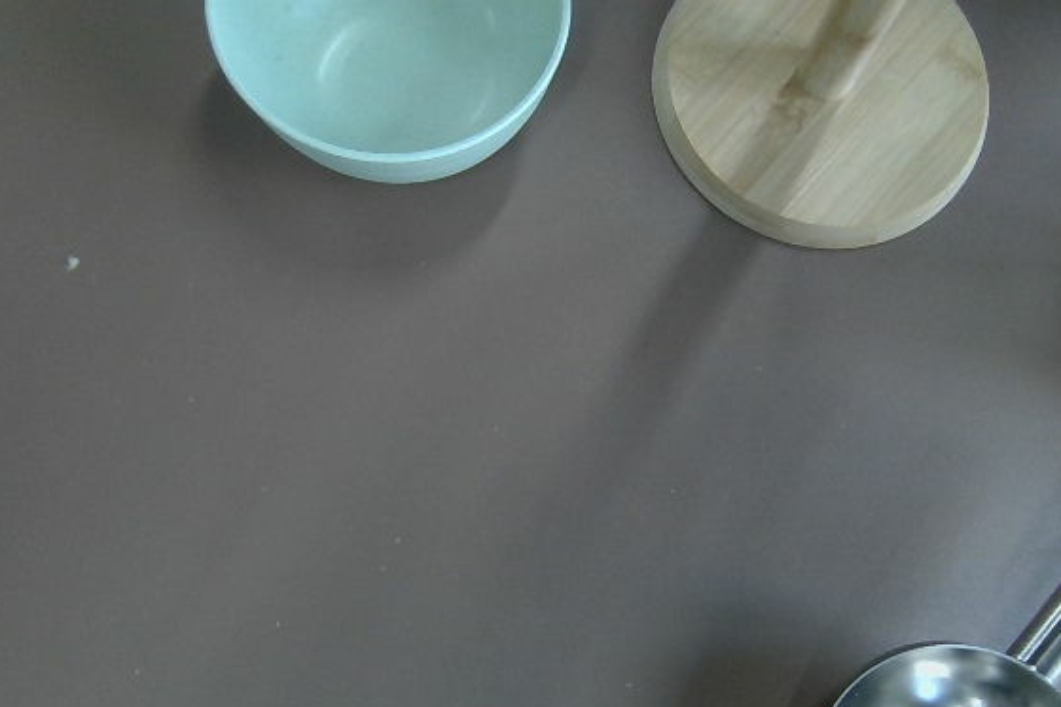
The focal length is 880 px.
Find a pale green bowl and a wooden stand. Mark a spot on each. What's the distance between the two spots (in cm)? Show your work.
Pale green bowl: at (389, 90), depth ≈ 37.2 cm
Wooden stand: at (823, 122), depth ≈ 37.7 cm
Offset in the image plane ≈ 18.6 cm
Depth offset = 37.7 - 37.2 = 0.5 cm
Total distance = √(offset in the image plane² + depth offset²) = √(18.6² + 0.5²) = 18.6 cm
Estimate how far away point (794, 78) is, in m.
0.379
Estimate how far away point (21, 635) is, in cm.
32.4
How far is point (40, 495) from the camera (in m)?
0.335
